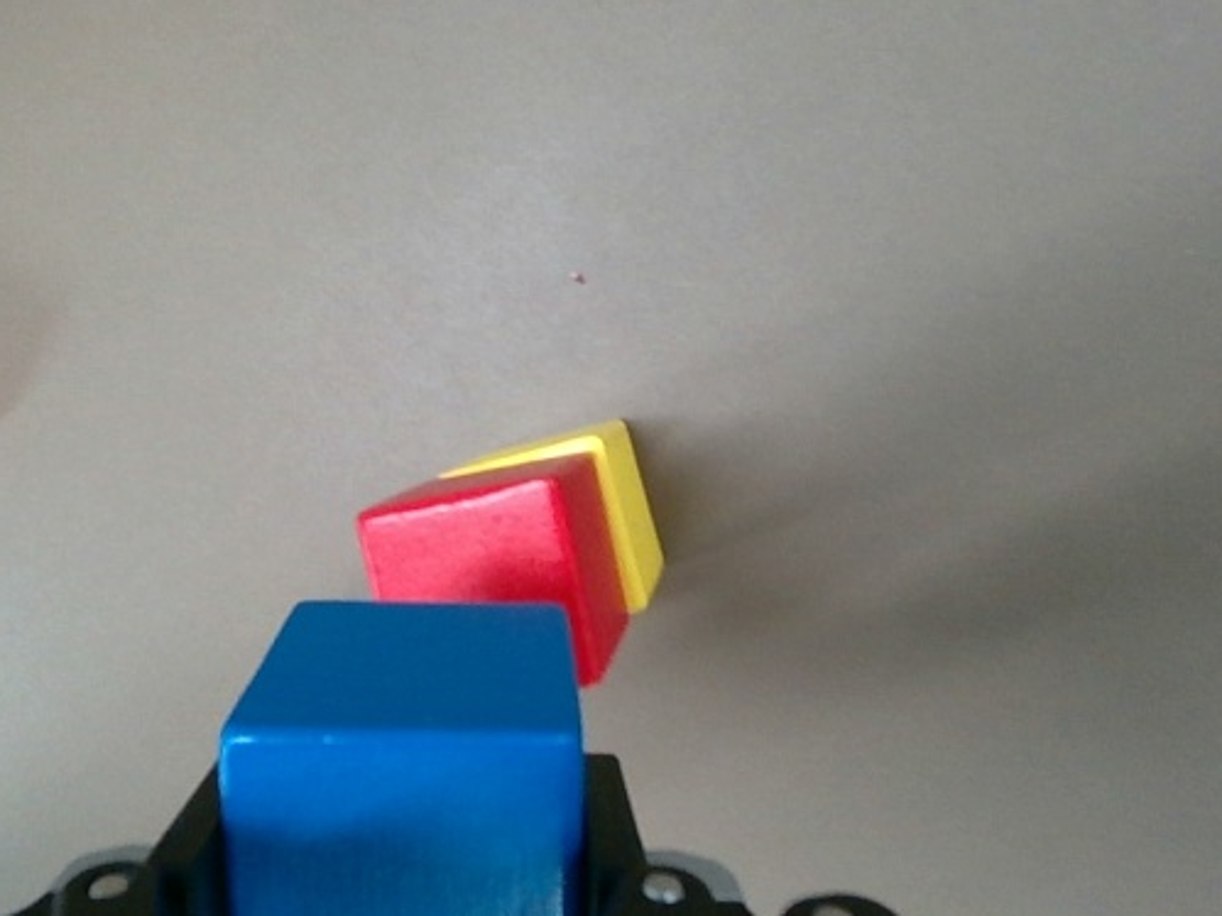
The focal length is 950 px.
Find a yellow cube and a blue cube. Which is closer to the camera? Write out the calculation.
Yellow cube: at (608, 444), depth ~ 26.5 cm
Blue cube: at (400, 745), depth ~ 12.7 cm
Compare the depths: 12.7 < 26.5
Answer: blue cube
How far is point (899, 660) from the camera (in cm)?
28.7
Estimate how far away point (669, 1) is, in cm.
28.1
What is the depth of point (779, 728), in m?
0.300
